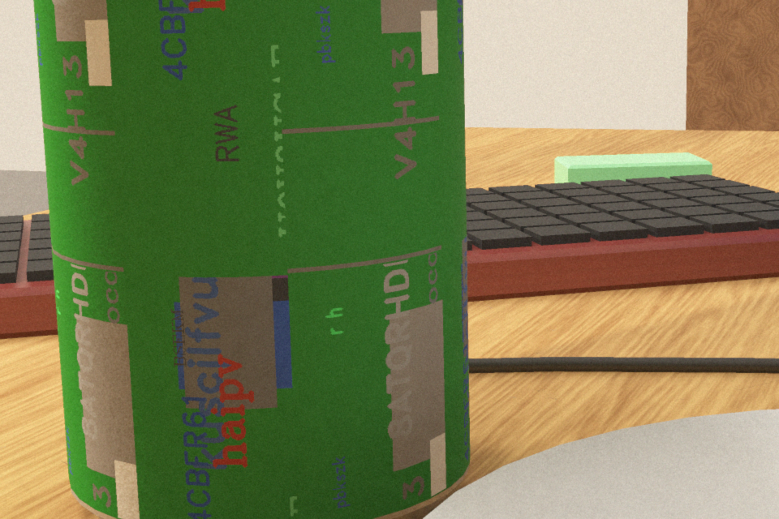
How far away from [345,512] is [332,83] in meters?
0.07

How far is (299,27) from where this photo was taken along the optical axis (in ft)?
0.67

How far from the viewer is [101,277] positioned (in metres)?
0.22

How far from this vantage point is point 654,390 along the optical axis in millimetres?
307

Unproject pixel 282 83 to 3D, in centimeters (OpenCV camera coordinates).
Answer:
(-1.6, -2.7, 20.4)

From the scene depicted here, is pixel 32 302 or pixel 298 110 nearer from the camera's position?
pixel 298 110

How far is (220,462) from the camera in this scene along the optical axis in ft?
0.70

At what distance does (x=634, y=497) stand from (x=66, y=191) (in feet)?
0.34

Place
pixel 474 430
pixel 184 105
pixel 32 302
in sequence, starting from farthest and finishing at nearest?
pixel 32 302 > pixel 474 430 > pixel 184 105

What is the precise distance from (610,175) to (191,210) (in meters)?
0.38

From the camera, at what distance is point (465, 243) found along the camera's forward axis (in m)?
0.24

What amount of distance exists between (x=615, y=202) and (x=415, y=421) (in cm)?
26.8

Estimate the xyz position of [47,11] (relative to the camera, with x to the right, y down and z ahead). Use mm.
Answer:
(-55, -40, 217)

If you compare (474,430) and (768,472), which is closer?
(768,472)

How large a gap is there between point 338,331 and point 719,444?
66 millimetres

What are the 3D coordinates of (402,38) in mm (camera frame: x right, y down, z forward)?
(2, -35, 212)

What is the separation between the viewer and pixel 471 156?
774mm

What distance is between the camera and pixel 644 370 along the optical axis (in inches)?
12.62

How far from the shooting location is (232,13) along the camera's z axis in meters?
0.20

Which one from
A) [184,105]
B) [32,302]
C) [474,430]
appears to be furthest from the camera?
[32,302]

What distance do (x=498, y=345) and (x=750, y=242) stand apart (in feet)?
0.36

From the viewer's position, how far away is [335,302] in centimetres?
21.2
